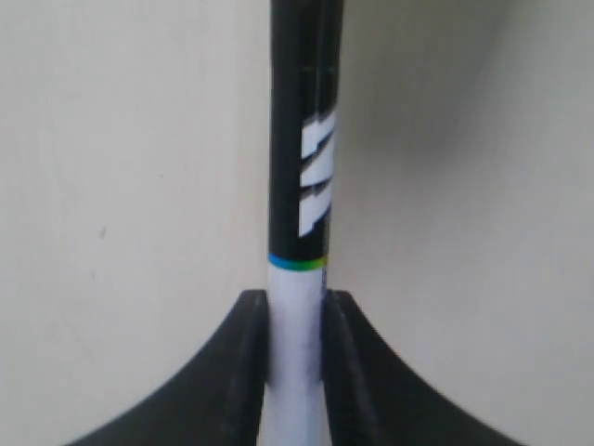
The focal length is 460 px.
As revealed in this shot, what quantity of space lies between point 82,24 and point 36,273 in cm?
8.8

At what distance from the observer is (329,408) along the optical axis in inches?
3.94

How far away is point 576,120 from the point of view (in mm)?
125

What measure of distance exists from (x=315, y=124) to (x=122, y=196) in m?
0.089

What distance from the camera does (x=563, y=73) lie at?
0.401 ft

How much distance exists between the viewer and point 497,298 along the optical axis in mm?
144

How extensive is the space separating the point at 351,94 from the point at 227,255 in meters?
0.065

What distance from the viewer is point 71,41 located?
0.138 meters

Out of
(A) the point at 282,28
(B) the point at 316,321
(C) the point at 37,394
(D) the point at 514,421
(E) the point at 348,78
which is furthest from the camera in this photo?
(C) the point at 37,394

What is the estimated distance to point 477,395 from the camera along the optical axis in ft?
0.511

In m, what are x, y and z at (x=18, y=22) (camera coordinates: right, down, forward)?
(-0.083, -0.054, 0.139)

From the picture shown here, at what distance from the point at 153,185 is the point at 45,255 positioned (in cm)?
5.0

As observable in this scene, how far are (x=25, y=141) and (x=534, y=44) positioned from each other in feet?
0.507

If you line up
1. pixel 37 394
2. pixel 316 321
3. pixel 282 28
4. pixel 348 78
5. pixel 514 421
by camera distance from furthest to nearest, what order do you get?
1. pixel 37 394
2. pixel 514 421
3. pixel 348 78
4. pixel 316 321
5. pixel 282 28

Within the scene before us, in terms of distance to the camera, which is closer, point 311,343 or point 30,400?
point 311,343

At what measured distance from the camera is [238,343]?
0.288ft

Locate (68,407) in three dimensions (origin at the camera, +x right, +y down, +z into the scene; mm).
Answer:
(-90, 81, 183)

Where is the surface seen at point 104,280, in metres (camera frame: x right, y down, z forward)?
(-0.067, 0.027, 0.162)

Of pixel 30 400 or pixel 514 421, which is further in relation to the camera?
pixel 30 400

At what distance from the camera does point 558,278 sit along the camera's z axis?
139 millimetres

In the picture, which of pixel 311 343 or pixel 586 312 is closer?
pixel 311 343

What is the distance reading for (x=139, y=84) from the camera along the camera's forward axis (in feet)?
0.456

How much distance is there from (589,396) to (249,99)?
0.145 m
